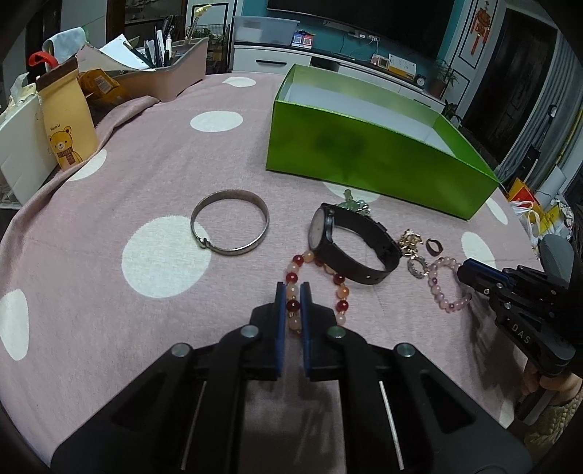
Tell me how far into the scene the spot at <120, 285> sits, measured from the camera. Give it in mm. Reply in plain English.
In camera coordinates, the spot at <120, 285> has a depth of 120 millimetres.
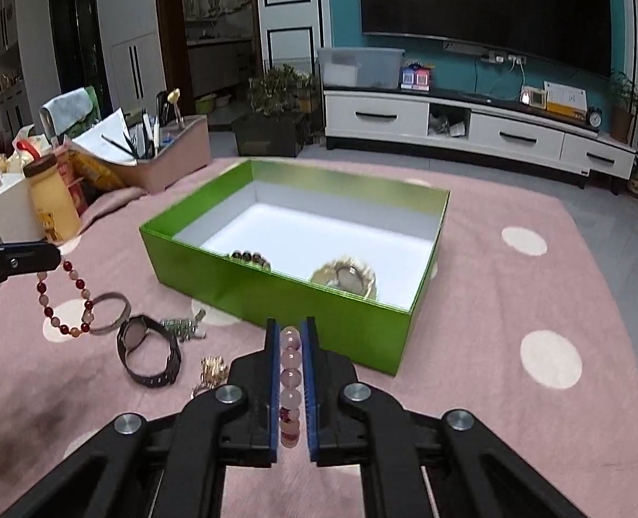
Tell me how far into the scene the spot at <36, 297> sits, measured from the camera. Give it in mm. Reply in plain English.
In camera coordinates, the spot at <36, 297> has a depth of 321 millimetres.
